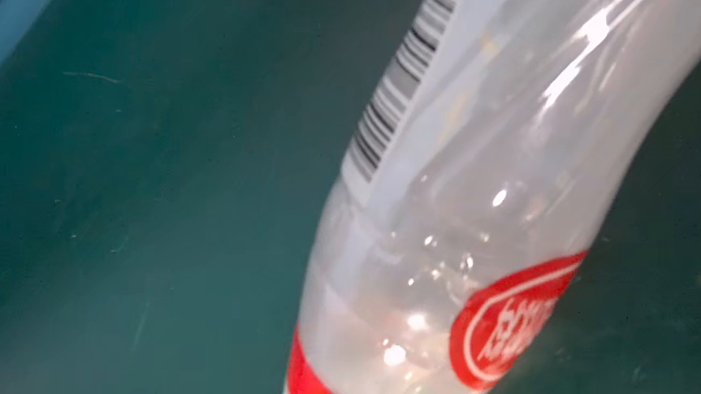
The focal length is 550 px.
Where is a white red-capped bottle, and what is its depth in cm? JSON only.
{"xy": [478, 205], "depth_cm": 10.2}
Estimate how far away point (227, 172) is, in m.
0.191
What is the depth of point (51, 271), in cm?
24.3
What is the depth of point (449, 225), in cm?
10.4
